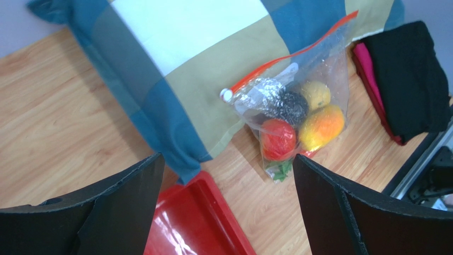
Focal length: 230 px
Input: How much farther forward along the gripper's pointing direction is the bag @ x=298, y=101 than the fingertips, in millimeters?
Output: ~231 mm
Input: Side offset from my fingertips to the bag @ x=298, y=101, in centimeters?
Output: right by 12.5 cm
